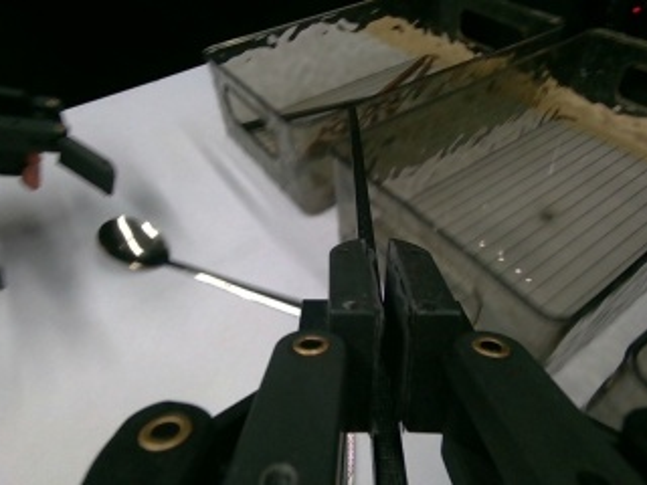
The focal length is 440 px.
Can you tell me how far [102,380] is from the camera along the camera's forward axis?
24.6cm

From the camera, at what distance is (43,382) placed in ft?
0.812

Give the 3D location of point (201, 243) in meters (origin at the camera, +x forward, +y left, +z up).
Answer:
(0.315, 0.087, -0.001)

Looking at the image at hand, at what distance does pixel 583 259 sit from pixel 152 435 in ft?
0.946

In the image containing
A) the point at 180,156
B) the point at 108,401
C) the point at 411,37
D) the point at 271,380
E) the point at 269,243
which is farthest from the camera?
the point at 411,37

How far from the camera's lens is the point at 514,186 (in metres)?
0.328

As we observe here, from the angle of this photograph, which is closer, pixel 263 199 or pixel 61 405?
pixel 61 405

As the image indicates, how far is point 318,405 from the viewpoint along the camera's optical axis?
0.184 ft

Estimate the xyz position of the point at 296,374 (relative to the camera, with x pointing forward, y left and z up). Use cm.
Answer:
(6.2, 0.4, -1.9)

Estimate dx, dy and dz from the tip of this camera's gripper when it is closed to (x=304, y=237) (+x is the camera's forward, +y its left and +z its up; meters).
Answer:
(0.198, 0.024, 0.010)

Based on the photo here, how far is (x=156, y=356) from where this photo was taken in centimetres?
25.3

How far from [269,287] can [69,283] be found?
138 millimetres

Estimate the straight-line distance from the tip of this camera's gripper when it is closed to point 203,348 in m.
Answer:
0.172

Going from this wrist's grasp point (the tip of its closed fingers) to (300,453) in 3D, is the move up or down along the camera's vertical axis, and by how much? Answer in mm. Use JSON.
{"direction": "down", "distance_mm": 17}

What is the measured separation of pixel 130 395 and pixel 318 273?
0.420ft

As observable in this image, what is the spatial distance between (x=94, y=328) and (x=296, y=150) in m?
0.167

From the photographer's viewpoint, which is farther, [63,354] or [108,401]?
[63,354]

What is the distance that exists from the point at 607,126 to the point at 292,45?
280 millimetres

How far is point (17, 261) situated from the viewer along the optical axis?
1.039 feet

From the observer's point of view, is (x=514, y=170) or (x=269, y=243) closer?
(x=269, y=243)

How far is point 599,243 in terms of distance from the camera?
0.930 feet

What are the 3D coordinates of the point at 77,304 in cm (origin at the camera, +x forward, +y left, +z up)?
(28.5, 15.8, -4.0)

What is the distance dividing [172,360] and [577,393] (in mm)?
216

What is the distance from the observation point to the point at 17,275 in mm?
307

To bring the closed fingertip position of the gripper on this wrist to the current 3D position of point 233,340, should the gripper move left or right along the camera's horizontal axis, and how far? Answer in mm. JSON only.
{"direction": "left", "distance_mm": 63}

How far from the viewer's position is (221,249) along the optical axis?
1.014 ft

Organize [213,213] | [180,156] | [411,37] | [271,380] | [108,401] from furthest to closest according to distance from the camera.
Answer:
[411,37] > [180,156] > [213,213] > [108,401] > [271,380]
